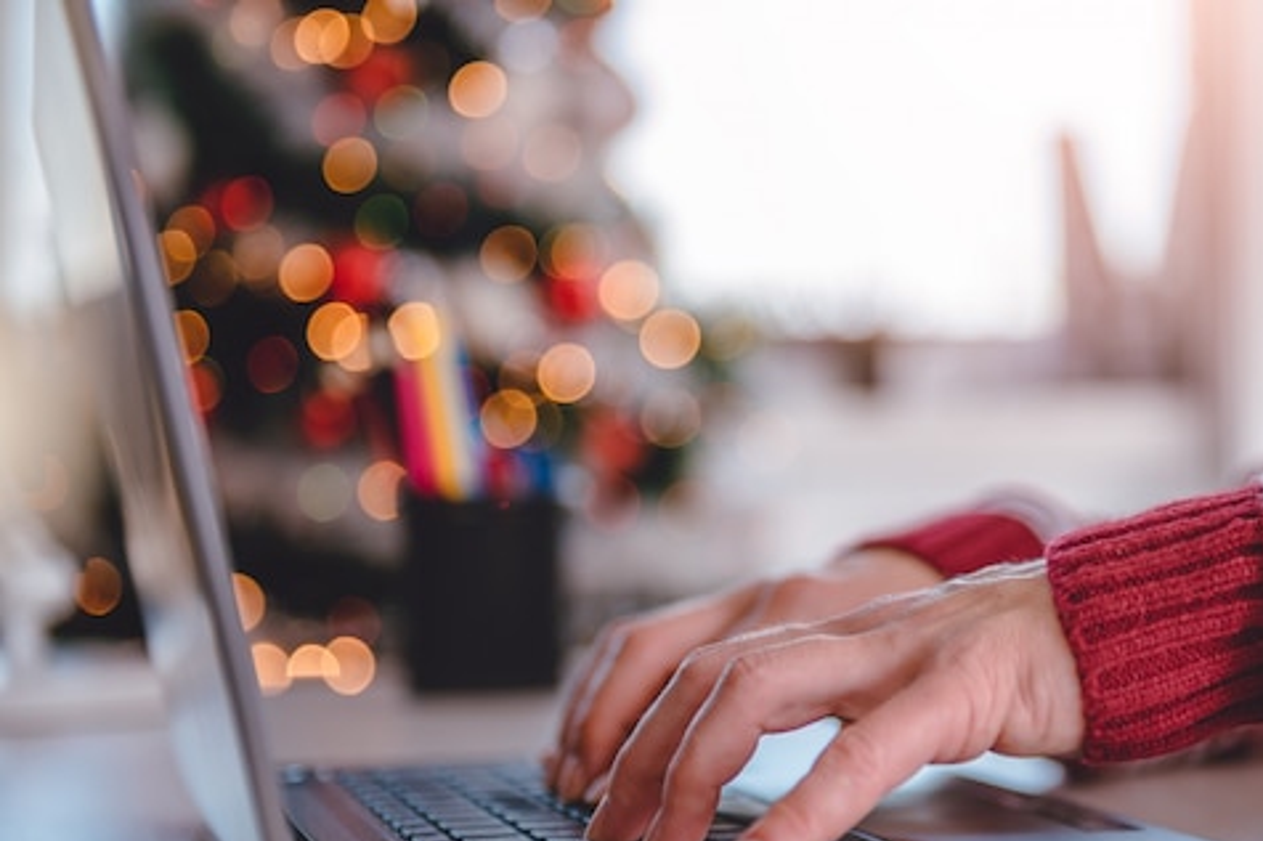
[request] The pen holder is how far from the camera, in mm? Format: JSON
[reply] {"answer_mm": 1381}
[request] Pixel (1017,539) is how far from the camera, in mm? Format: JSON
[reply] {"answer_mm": 1086}
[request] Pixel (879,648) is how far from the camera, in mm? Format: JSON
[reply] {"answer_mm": 767}
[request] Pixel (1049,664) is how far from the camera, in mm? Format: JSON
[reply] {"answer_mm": 768}
